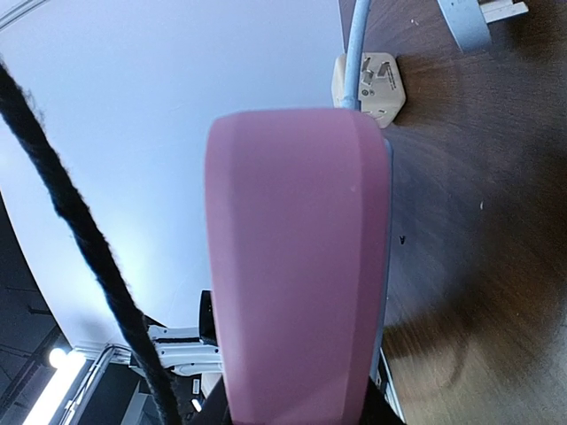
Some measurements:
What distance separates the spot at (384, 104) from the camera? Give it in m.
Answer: approximately 0.236 meters
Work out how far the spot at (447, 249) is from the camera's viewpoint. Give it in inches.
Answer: approximately 7.7 inches
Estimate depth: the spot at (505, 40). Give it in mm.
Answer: approximately 99 millimeters
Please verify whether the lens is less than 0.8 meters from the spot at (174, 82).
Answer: yep
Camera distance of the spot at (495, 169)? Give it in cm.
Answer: approximately 13.0 centimeters
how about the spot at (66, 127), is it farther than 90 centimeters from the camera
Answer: nope
